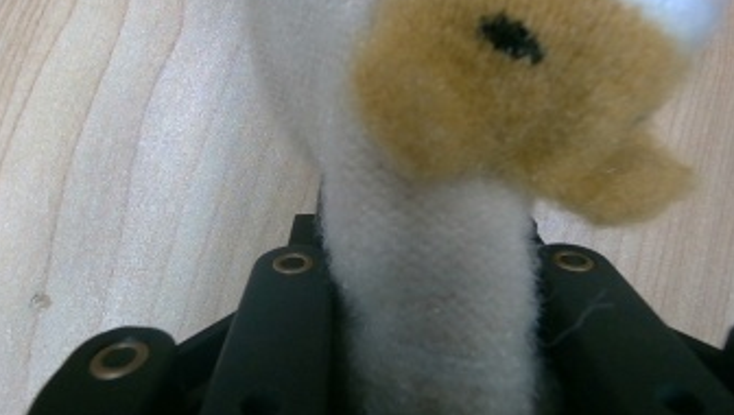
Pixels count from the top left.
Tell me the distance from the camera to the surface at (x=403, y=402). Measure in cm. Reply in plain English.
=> The surface at (x=403, y=402) appears at a camera distance of 6.6 centimeters.
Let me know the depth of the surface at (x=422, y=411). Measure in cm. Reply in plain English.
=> The camera's distance to the surface at (x=422, y=411) comes out to 6.5 centimeters.
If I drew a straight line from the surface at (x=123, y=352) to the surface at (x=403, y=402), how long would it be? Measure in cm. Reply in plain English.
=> The actual distance between the surface at (x=123, y=352) and the surface at (x=403, y=402) is close to 3.8 centimeters.
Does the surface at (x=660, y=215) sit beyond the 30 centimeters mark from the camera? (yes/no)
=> No
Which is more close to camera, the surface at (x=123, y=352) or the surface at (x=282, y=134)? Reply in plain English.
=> From the camera's viewpoint, the closer of the surface at (x=123, y=352) and the surface at (x=282, y=134) is the surface at (x=123, y=352).
